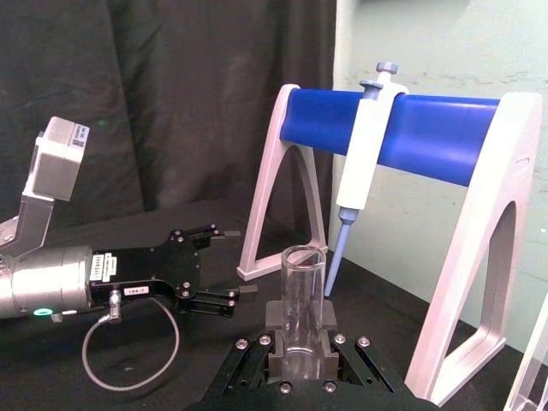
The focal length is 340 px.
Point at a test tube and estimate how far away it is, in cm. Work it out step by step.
Location: (303, 261)
Edge pixels: (283, 312), (321, 312)
Apparent size = 321 − 283 = 38 px
True size ≈ 1.6 cm
Distance from the camera = focal length × true size / apparent size = 340 × 1.6 / 38 = 14.3 cm
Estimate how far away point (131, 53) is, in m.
0.618
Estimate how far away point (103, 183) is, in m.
0.664
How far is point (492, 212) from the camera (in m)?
0.245
